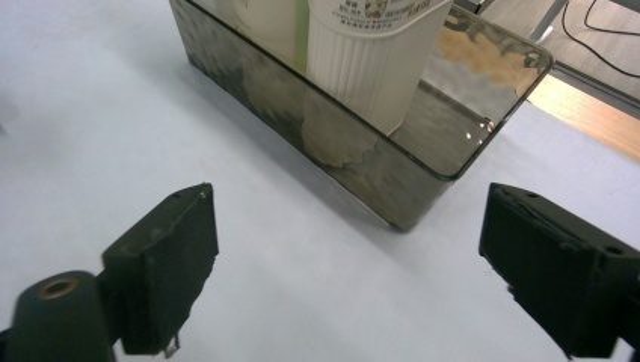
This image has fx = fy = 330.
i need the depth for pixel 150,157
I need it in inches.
Around 10.0 in.
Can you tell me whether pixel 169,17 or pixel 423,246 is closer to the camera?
Should be pixel 423,246.
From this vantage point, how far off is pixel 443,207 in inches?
It's 9.8 in away.
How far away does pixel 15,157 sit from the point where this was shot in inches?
It's 9.7 in away.
